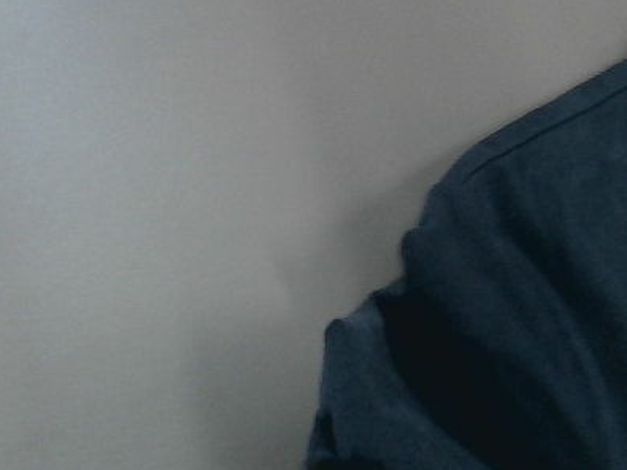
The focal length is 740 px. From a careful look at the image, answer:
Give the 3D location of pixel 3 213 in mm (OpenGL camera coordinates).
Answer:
(-96, 7, -227)

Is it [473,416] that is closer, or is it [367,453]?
[367,453]

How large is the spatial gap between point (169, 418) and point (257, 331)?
0.116 ft

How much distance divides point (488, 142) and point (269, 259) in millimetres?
87

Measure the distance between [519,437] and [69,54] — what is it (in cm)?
19.7

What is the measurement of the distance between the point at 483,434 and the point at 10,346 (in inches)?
5.57

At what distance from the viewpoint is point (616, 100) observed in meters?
0.28

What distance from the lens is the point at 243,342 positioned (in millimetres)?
214

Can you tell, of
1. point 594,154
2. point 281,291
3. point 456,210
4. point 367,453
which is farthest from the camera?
point 594,154

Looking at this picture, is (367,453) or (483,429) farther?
(483,429)

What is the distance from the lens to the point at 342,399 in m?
0.19

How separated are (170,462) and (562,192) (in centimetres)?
15.6

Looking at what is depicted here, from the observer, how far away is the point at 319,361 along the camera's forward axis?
0.21m

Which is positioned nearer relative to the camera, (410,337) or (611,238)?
(410,337)

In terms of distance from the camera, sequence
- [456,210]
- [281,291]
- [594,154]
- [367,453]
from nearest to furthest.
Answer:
1. [367,453]
2. [281,291]
3. [456,210]
4. [594,154]

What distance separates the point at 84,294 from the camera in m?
0.22

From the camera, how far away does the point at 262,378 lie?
209 millimetres

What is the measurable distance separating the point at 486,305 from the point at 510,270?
1.5 centimetres

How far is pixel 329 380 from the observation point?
0.657ft

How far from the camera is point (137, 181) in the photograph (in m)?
0.24

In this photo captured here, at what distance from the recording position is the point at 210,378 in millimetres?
207

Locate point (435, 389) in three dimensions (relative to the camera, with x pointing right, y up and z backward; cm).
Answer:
(3.7, -4.7, -22.7)

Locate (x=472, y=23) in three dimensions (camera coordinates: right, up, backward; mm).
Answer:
(59, 79, -279)
